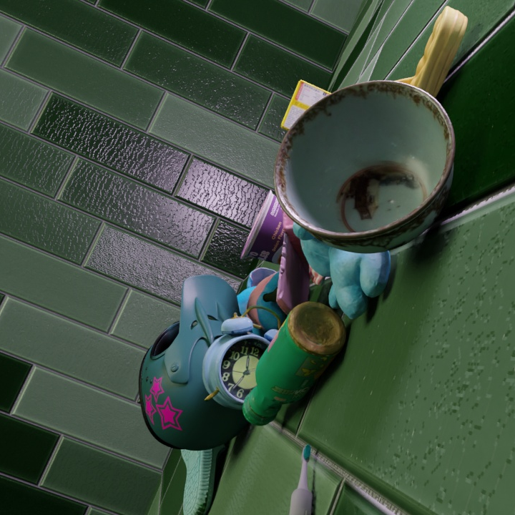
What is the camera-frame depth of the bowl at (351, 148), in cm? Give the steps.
Opposite edges: (274, 167), (453, 167)
True size across the view ≈ 16.0 cm
Apparent size = 453 - 274 = 179 px
Focal length ≈ 660 px
Distance = focal length · true size / apparent size = 660 · 16.0 / 179 = 59.0 cm
